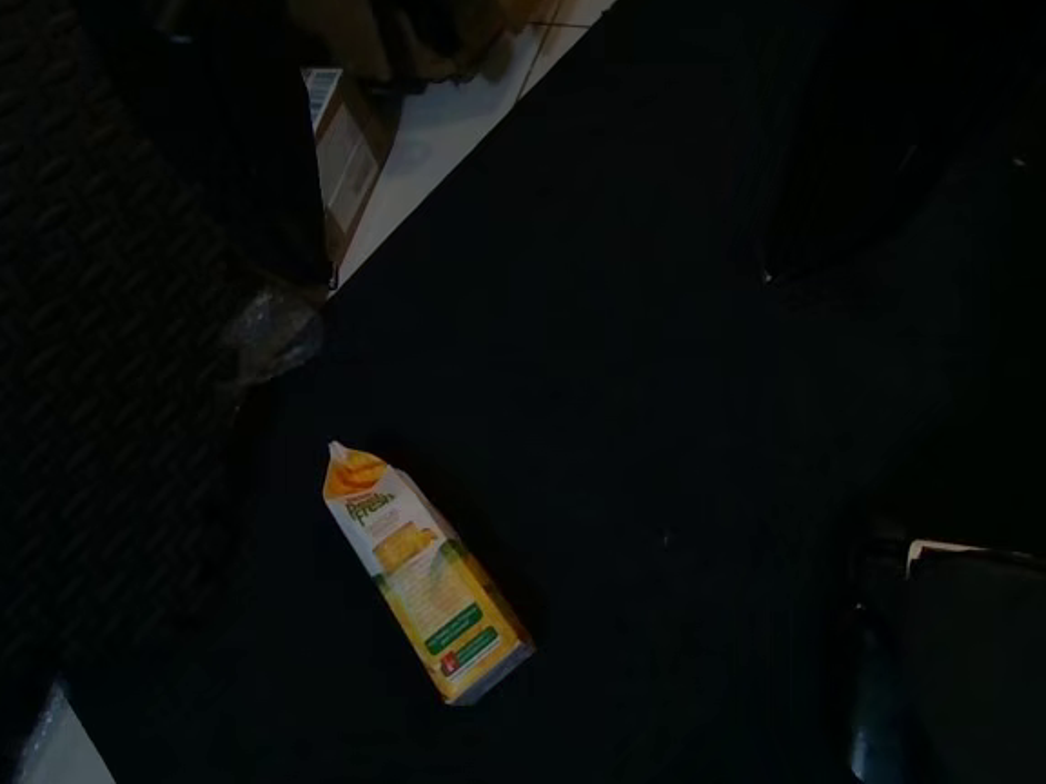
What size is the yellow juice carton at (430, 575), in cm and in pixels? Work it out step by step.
Real size ≈ 21.6 cm
Endpoints: (355, 451), (495, 683)
Size in the image = √((495 − 355)² + (683 − 451)²) = 271 px
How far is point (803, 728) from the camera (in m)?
0.52
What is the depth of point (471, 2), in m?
0.74
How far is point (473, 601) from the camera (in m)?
0.53
